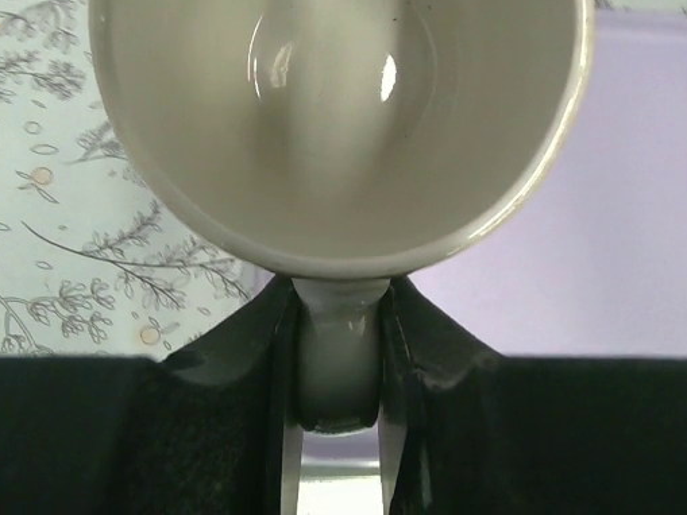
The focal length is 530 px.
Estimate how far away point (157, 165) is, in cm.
8.3
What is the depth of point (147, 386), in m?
0.040
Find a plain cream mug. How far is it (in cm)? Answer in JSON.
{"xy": [343, 55], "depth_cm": 12.4}
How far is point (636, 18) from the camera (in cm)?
26.7
